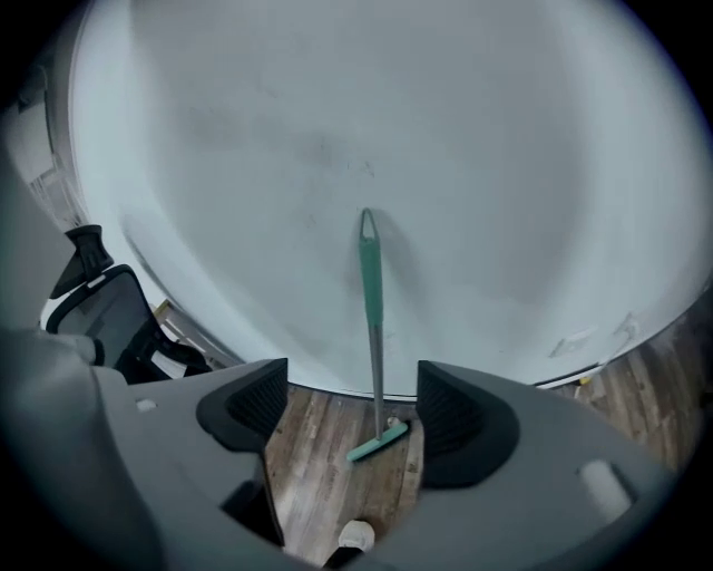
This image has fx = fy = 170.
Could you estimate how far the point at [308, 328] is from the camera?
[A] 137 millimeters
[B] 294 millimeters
B
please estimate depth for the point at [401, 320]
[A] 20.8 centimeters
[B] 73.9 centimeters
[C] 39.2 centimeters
A
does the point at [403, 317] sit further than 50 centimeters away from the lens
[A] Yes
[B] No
B
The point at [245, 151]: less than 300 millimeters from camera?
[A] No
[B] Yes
B
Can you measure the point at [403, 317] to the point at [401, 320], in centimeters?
0.7 centimeters
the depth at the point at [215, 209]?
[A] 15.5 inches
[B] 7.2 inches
B
